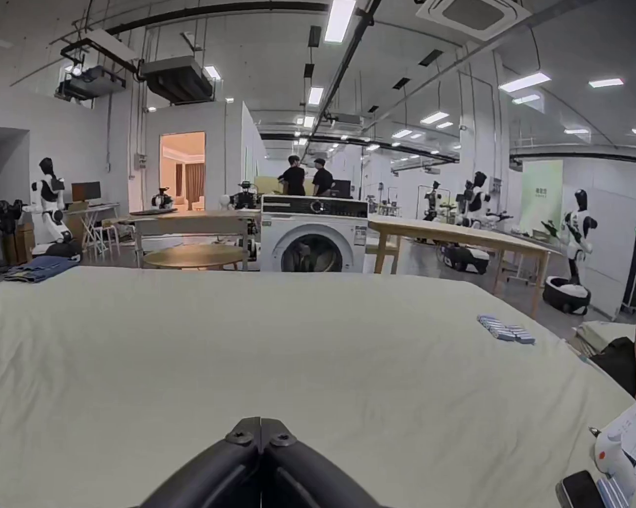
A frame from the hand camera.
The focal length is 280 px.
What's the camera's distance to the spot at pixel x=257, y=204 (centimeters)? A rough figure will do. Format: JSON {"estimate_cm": 286}
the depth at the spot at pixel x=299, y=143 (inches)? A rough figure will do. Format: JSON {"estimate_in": 330}
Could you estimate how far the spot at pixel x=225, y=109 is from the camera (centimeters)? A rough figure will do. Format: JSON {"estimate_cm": 568}
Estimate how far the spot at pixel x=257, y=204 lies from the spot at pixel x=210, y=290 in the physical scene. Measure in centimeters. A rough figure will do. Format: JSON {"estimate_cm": 222}
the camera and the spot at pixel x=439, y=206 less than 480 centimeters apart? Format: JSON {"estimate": false}
